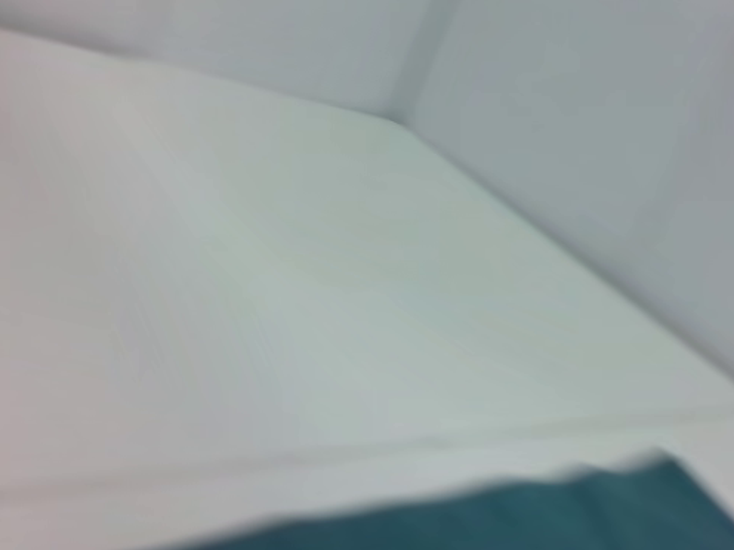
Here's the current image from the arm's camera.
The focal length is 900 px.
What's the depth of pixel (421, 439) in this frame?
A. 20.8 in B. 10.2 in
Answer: A
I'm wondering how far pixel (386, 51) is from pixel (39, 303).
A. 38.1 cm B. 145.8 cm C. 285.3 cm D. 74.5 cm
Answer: D
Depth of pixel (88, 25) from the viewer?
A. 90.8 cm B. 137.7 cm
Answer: A
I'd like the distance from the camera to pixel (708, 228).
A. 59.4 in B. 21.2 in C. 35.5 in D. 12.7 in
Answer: C
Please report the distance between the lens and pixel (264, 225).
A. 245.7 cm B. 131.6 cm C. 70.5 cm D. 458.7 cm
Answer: C
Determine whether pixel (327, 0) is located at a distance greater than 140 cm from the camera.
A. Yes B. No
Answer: B
